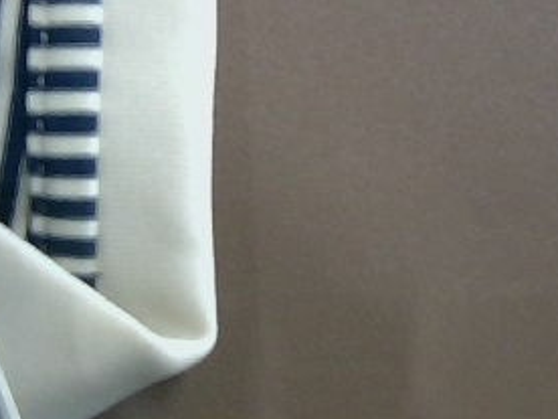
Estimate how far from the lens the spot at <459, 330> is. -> The spot at <459, 330> sits about 0.182 metres away.
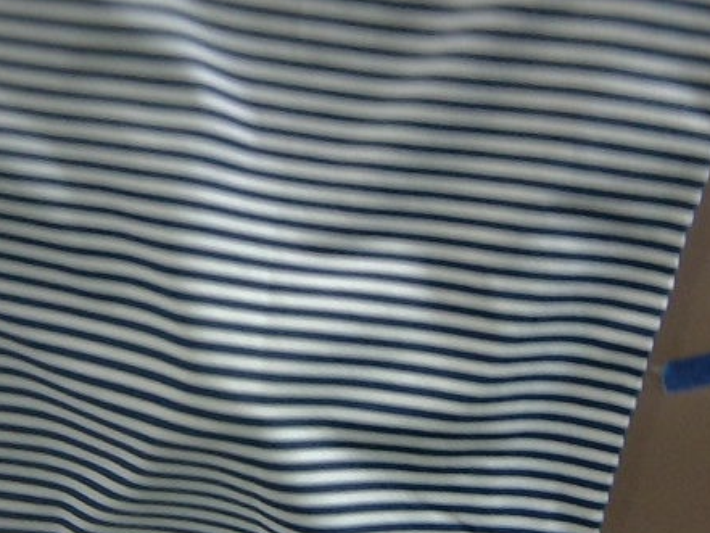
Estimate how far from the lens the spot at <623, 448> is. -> The spot at <623, 448> sits about 0.245 metres away.
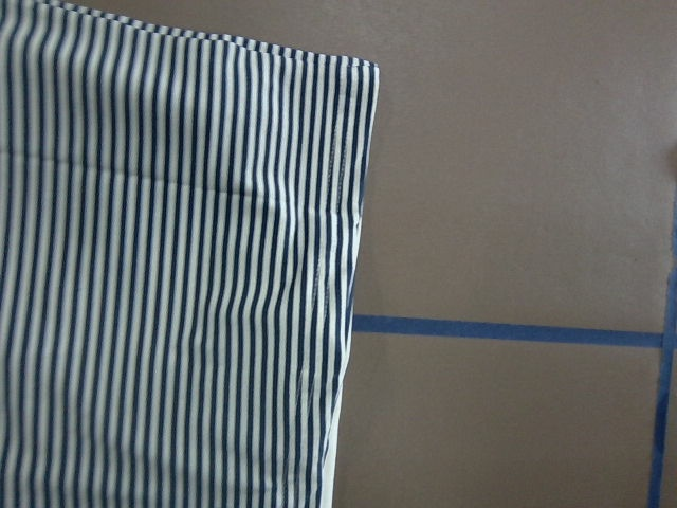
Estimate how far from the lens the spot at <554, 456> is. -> The spot at <554, 456> sits about 0.315 metres away.
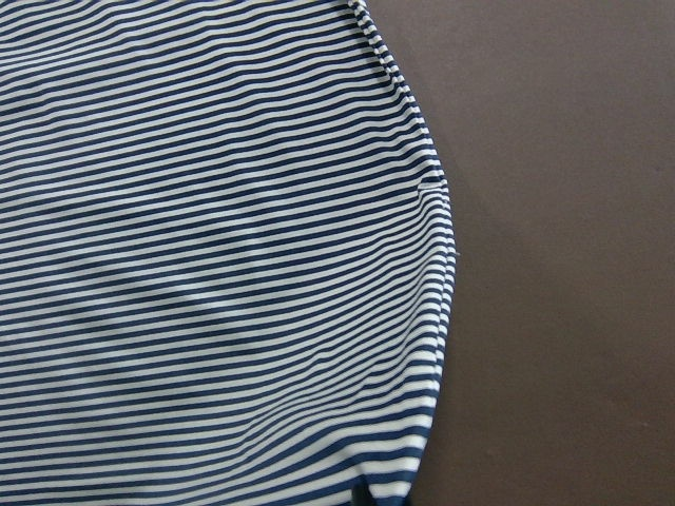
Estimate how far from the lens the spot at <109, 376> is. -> The spot at <109, 376> sits about 0.272 metres away.
